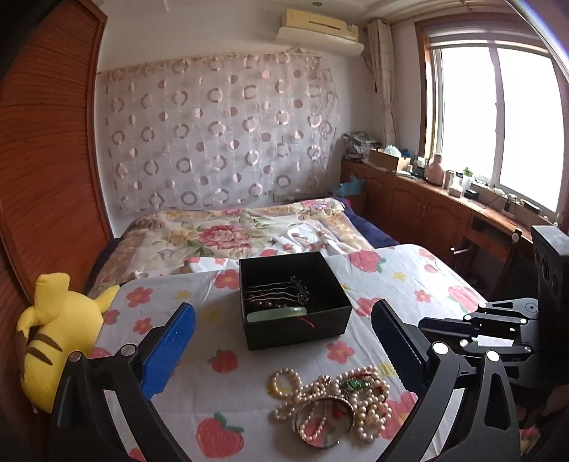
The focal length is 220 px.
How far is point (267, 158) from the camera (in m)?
1.963
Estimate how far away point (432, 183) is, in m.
1.384
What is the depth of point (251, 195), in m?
2.088
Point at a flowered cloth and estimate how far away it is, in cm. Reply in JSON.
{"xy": [216, 400], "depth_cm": 18.1}
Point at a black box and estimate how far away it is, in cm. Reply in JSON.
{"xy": [287, 329], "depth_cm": 23.2}
